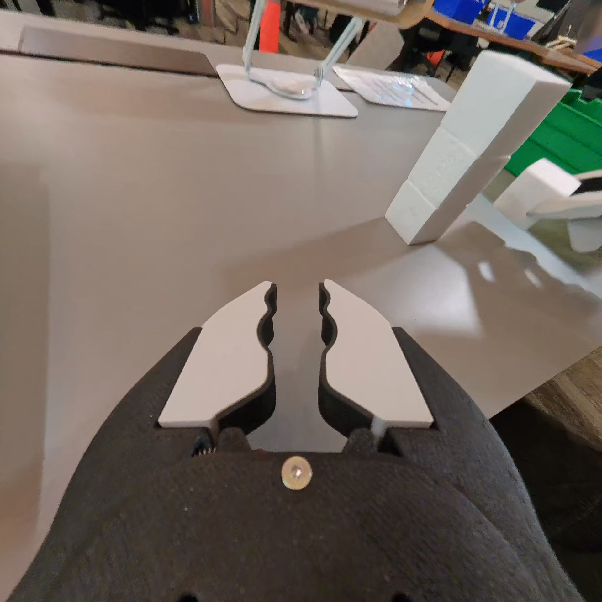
Of the point at 594,297 and the green bin at 573,136, the one nearer the lens is the point at 594,297.
Looking through the camera, the white stand base plate at 286,94 is about 17 inches away.
Between the point at 192,427 and the point at 276,347, the more distant from the lens is the point at 276,347.
The difference in camera distance, the point at 348,61 minus the point at 475,274, is 76 inches.
The point at 486,113 has a depth from the camera of 7 inches.
The 3D distance between the green bin at 573,136 and the white stand base plate at 286,94 comes to 17 inches.
The camera sees the point at 204,241 at a depth of 9 inches.
